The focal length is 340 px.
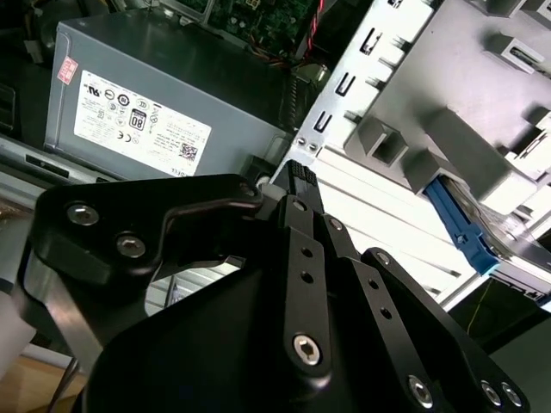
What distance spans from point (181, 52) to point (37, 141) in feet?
0.37

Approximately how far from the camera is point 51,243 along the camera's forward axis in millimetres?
68

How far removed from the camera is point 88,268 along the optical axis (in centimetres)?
6.8

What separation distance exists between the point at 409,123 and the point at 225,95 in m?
0.22

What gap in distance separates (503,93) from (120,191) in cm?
36.6

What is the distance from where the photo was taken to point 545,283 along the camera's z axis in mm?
258

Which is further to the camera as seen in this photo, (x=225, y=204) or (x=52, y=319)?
(x=225, y=204)

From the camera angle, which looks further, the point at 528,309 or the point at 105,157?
the point at 528,309

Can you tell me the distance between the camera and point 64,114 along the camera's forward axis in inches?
8.00

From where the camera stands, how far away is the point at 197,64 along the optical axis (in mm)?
221

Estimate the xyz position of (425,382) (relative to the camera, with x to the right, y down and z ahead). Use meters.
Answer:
(0.031, 0.036, 0.069)

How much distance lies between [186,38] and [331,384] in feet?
0.86

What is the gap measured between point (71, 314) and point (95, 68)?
16.5 centimetres

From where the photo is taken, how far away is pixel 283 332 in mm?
65

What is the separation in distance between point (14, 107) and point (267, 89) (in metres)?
0.16

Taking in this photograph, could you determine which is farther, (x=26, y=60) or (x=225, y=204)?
(x=26, y=60)

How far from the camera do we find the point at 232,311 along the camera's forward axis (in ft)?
0.24

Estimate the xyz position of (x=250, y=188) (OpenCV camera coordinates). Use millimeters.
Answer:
(-8, -5, 117)

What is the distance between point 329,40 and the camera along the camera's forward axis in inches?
6.77

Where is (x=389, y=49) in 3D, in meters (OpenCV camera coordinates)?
(0.108, -0.145, 0.316)

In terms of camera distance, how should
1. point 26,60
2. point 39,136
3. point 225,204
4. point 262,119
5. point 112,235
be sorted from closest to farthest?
point 112,235, point 225,204, point 262,119, point 39,136, point 26,60

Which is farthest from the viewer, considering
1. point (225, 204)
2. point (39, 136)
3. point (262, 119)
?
point (39, 136)

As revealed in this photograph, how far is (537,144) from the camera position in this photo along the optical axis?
33.6 centimetres
